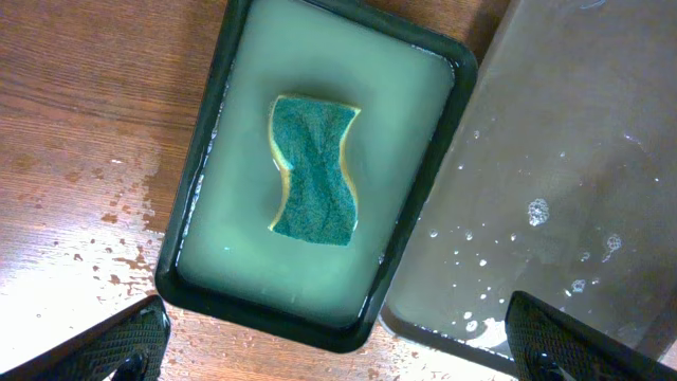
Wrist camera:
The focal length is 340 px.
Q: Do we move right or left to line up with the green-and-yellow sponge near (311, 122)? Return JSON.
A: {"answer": "left"}
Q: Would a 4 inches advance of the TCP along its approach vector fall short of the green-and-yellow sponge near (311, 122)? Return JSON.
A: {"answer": true}
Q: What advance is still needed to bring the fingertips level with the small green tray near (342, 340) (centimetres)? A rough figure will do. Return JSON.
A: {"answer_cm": 16}
